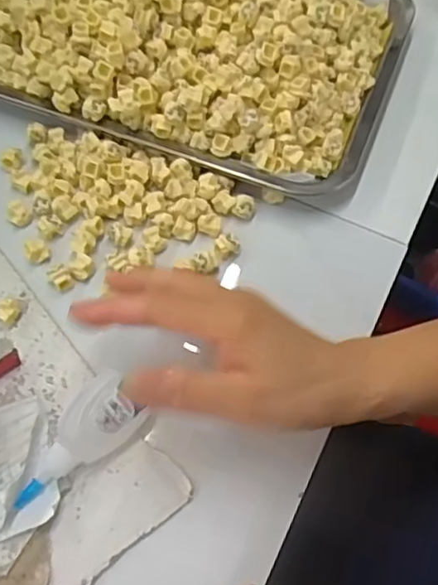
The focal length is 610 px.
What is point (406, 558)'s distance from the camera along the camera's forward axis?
473 millimetres

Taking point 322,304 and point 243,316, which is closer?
point 243,316

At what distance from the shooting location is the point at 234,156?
0.442 m

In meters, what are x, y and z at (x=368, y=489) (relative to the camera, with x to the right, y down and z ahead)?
(0.125, 0.164, 0.501)

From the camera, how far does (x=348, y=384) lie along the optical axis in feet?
1.011

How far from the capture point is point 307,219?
443 mm

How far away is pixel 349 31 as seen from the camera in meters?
0.510

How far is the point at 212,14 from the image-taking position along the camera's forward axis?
18.22 inches

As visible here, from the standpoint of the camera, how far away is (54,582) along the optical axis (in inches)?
11.44

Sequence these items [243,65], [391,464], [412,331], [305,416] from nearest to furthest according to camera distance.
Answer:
1. [305,416]
2. [412,331]
3. [243,65]
4. [391,464]

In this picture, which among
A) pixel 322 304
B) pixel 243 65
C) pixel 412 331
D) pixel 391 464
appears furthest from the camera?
pixel 391 464

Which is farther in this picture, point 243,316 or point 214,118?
point 214,118

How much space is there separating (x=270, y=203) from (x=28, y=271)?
0.568ft

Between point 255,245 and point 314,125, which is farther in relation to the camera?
point 314,125

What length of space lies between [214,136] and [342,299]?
0.141 meters

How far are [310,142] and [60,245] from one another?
0.190m

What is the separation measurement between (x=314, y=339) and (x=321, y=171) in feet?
0.577

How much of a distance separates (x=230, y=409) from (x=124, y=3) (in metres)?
0.311

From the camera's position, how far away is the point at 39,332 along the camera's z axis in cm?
37.3

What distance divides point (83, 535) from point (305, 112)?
1.061 feet

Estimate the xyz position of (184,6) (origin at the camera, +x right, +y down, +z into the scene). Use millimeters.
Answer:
(-26, -201, 469)

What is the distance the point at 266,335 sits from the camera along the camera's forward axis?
1.008ft

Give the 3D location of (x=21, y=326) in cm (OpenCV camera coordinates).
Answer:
(-12.2, 2.1, 37.4)
